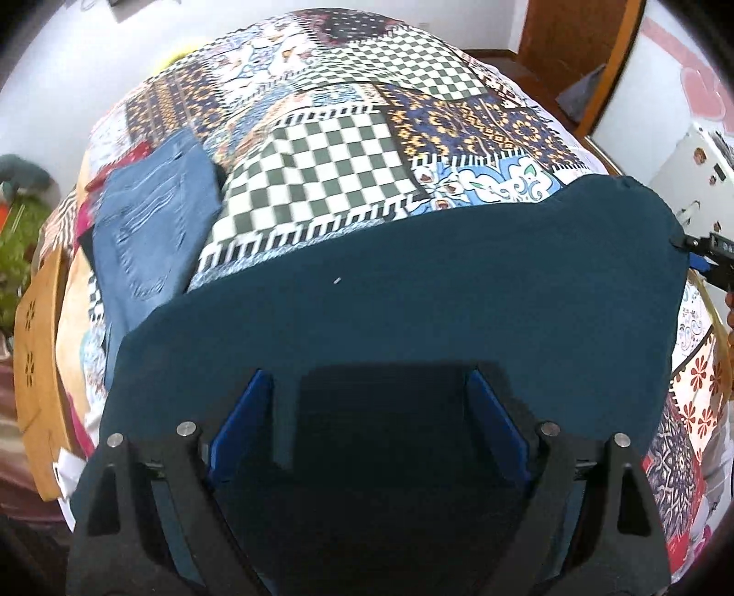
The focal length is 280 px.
how far apart the point at x=342, y=119 and the point at x=173, y=381
1. 23.9 centimeters
2. 47.3 centimeters

1

Ranking the point at x=363, y=206 and the point at x=545, y=443 by distance from the camera, which comes out farther?
1. the point at x=545, y=443
2. the point at x=363, y=206

2

distance camera the point at x=173, y=381
1. 33.9 centimeters
2. 12.4 centimeters
3. 20.5 centimeters

2

So which is further, the point at x=550, y=111 or the point at x=184, y=252?
1. the point at x=550, y=111
2. the point at x=184, y=252

1

Which is nearer to us in this shot, the point at x=205, y=289 or the point at x=342, y=119?
1. the point at x=205, y=289
2. the point at x=342, y=119

1

